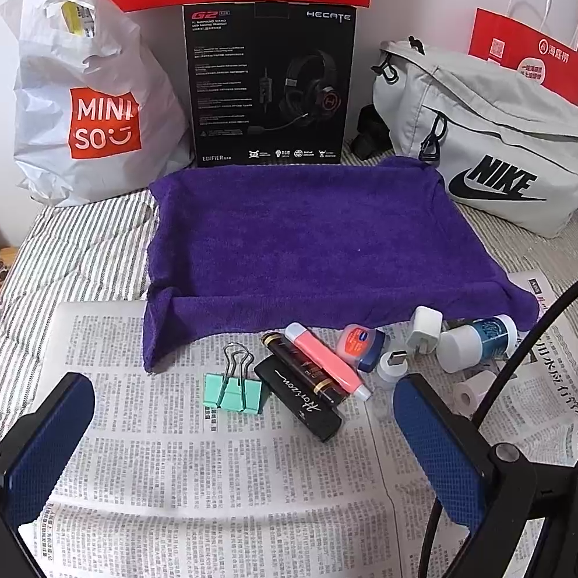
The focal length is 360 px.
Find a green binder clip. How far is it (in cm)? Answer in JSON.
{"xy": [229, 391], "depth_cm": 25.1}
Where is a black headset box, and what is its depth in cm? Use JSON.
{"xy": [268, 64], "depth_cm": 39.0}
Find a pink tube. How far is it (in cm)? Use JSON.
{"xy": [297, 332], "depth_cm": 28.7}
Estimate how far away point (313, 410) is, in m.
0.239
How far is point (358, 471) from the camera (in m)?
0.212
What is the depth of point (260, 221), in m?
0.399
